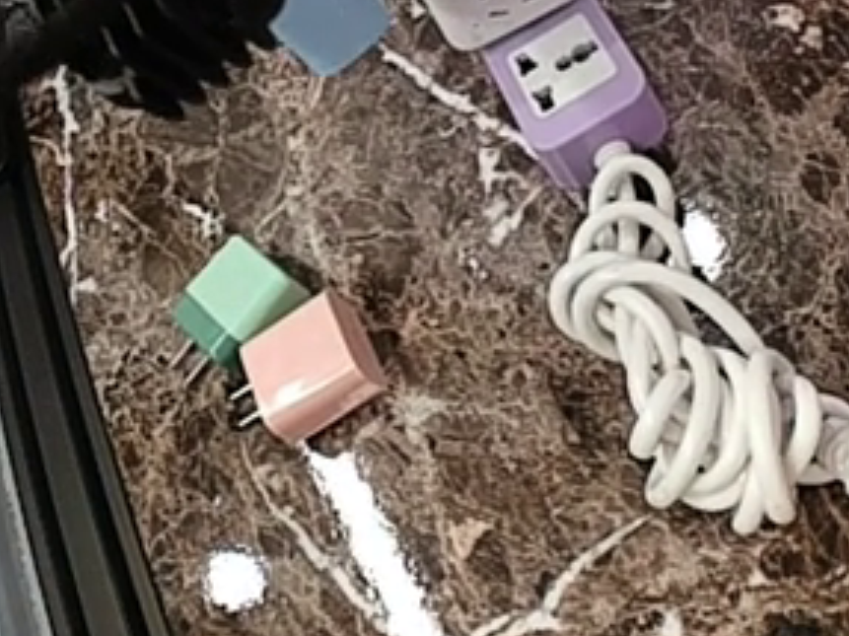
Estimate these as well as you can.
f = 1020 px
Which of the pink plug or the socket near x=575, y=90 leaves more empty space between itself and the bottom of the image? the socket
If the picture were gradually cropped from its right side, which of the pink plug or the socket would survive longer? the pink plug
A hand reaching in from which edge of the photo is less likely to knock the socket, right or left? left
